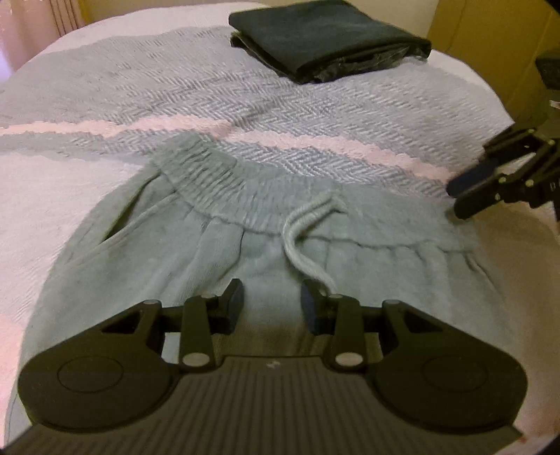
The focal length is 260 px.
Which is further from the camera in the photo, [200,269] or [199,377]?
[200,269]

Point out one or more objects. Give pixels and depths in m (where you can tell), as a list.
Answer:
- folded dark garment [329, 38]
- bed [315, 116]
- ribbed waistband [217, 185]: 0.204 m
- drawstring [290, 239]: 0.175 m
- grey-green pants [224, 252]: 0.173 m

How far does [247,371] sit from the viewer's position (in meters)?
0.060

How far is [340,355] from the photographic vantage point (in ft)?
0.210

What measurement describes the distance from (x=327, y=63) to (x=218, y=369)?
364 millimetres

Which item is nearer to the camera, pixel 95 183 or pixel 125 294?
pixel 125 294

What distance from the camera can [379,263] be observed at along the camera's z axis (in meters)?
0.175

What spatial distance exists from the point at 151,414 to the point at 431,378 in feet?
0.217

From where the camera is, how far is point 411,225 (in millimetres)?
192

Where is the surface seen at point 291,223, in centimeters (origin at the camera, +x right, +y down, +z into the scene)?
(0.9, -0.4, 18.4)

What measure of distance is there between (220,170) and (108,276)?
0.412 ft

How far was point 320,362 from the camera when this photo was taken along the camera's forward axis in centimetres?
6.2

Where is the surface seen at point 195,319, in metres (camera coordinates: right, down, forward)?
(-0.030, 0.032, 0.086)

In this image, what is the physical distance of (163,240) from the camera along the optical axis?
0.573ft

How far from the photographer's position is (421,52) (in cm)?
36.9

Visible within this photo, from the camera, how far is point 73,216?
0.201 meters

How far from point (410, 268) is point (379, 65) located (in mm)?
339
